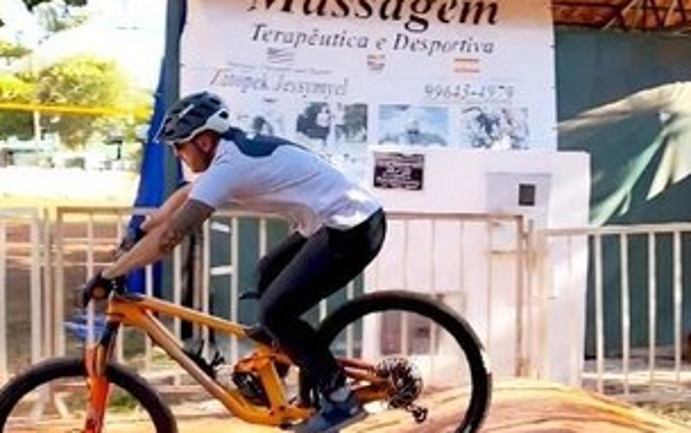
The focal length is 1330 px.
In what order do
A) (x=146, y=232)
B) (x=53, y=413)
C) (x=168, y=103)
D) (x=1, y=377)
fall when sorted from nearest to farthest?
(x=146, y=232), (x=53, y=413), (x=1, y=377), (x=168, y=103)

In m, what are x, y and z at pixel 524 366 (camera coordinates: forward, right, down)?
(7.67, 1.04, 0.87)

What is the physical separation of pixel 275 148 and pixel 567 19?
20.7 feet

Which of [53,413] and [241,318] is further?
[241,318]

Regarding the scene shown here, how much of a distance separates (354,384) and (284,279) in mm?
557

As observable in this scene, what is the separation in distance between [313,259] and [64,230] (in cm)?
265

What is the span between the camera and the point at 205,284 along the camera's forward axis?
7.55 m

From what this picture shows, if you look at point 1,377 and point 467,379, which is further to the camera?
point 1,377

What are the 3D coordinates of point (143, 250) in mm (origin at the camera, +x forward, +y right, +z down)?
(4962, -748, 126)

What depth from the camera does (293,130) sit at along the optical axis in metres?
9.83

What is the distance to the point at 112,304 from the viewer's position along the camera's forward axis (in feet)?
17.0

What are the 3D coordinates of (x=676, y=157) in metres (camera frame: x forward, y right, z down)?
(10.11, 2.54, -0.45)

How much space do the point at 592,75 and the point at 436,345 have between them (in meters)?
5.00

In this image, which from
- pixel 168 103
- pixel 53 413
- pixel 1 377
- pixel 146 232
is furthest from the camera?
pixel 168 103

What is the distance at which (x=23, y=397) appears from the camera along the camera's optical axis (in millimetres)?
5226

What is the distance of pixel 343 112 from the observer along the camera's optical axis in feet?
32.6

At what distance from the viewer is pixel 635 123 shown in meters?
10.1

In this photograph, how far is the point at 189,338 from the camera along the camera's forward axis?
219 inches

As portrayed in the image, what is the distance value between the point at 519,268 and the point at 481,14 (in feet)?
10.3

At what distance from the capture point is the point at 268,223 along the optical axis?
8.47 metres

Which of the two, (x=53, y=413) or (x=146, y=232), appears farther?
(x=53, y=413)

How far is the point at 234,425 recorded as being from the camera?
7.42 meters

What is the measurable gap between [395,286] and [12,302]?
25.9 ft
